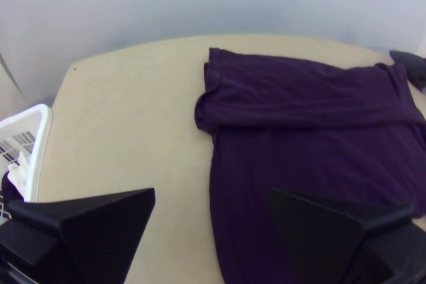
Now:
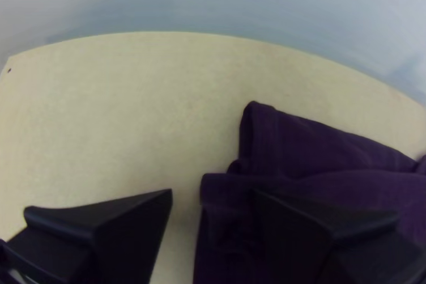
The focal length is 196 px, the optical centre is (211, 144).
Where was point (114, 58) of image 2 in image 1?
[147, 52]
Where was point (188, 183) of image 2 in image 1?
[190, 81]
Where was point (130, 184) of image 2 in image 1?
[165, 86]
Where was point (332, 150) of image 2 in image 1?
[257, 61]
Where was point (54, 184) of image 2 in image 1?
[123, 97]
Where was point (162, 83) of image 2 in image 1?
[173, 56]
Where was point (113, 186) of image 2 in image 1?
[156, 89]
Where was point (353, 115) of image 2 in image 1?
[277, 53]
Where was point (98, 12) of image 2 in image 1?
[122, 43]
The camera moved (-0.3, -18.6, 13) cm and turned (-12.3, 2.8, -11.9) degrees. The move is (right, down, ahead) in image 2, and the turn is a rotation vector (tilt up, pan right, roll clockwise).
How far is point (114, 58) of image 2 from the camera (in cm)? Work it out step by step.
Same point in image 1: (147, 52)
Lens distortion: too large to triangulate
Estimated depth ~ 15.0 cm
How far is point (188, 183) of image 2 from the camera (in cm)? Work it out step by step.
Same point in image 1: (190, 81)
Lens distortion: small
Corrected for the turn = (190, 81) rotated by (12.3, -2.8, 11.9) degrees = (197, 26)
Shift in y = 26 - 183 = -157 px
Pixels from centre = 26 - 144 = -118 px
Depth = (focal length * move down - pixels from centre * move ahead) / shift = (196 * (-18.6) - (-118) * 13) / (-157) = (-3645.6 - (-1534)) / (-157) = -2111.6 / (-157) = 13.4 cm
